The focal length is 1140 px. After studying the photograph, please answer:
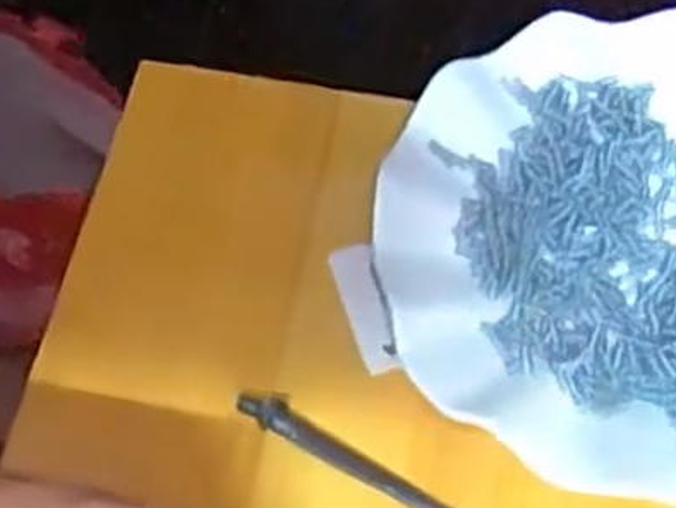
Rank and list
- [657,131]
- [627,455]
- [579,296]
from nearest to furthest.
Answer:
[627,455] → [579,296] → [657,131]

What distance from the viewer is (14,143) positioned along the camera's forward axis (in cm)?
86.2

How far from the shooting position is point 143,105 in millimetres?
423

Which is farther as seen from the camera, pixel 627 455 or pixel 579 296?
pixel 579 296

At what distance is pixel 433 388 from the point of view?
336 mm

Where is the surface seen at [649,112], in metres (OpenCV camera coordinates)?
(0.112, -0.051, 0.408)

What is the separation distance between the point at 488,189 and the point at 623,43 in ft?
0.257

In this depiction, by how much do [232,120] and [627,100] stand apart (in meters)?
0.141

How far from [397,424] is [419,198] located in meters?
0.075

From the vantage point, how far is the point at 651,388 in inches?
13.69

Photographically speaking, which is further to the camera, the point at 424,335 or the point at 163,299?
the point at 163,299

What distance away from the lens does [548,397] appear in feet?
1.122

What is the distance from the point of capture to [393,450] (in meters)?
0.350

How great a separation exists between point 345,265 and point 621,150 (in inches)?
4.15

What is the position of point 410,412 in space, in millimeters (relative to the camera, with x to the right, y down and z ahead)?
(23, 50, 358)

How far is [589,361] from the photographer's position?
1.158ft

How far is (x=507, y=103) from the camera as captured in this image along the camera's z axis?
0.403m

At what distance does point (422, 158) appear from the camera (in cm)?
38.5

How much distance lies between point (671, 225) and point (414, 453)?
4.83 inches

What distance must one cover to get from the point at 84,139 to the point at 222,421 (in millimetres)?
542

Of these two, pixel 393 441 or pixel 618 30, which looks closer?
pixel 393 441

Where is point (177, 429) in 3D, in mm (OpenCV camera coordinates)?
(-49, 54, 355)

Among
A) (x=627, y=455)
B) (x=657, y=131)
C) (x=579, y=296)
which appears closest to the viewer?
(x=627, y=455)
